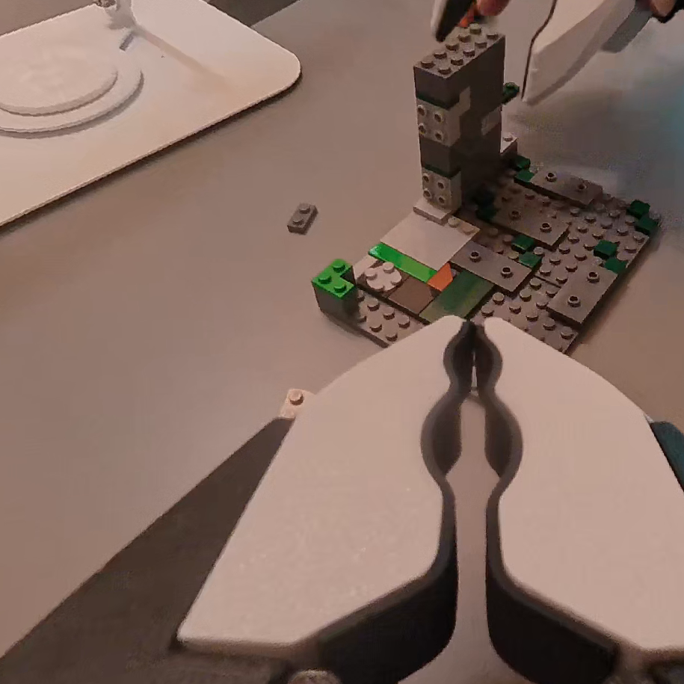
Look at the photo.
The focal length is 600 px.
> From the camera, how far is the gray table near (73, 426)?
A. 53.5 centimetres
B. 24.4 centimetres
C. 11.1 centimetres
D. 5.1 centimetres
B. 24.4 centimetres
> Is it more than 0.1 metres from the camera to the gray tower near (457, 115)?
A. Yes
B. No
A. Yes
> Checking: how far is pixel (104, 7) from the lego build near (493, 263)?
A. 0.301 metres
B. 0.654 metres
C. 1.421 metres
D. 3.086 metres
A. 0.301 metres
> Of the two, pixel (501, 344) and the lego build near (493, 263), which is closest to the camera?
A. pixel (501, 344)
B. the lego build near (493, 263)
A. pixel (501, 344)
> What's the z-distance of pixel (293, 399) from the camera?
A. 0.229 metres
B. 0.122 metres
A. 0.229 metres
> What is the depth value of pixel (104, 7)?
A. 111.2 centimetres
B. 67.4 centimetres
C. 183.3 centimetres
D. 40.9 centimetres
D. 40.9 centimetres
